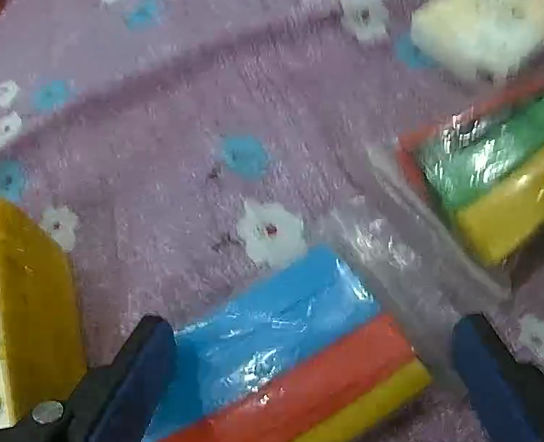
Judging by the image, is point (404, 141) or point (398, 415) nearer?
point (398, 415)

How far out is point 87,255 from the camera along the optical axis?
0.518ft

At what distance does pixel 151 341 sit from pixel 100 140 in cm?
11.1

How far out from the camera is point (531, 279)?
11.7cm

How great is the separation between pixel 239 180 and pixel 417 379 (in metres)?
0.09

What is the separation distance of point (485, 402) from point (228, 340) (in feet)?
0.22

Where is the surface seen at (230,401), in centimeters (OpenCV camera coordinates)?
(-1.1, 4.6, 10.9)

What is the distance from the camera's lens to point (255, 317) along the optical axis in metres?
0.12

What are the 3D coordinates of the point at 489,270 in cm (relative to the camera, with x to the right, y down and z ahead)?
(6.4, 1.5, 12.2)

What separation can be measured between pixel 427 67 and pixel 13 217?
0.16 meters

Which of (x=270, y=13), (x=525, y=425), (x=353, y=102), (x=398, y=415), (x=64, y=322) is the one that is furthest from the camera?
(x=270, y=13)

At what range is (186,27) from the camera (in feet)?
0.67

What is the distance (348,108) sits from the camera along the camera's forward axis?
159 mm

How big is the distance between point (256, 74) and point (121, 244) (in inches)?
3.35

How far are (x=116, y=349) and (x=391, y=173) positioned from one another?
10.8 centimetres

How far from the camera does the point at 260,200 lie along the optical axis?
15.0 cm

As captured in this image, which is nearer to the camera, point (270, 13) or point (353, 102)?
point (353, 102)

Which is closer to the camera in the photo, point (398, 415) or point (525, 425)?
point (525, 425)

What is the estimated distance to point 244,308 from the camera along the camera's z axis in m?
0.12

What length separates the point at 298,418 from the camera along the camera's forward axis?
105mm

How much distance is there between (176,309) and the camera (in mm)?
140

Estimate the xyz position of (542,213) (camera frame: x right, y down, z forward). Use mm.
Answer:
(79, -2, 115)

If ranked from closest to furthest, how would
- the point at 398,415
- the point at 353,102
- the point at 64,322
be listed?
the point at 398,415, the point at 64,322, the point at 353,102
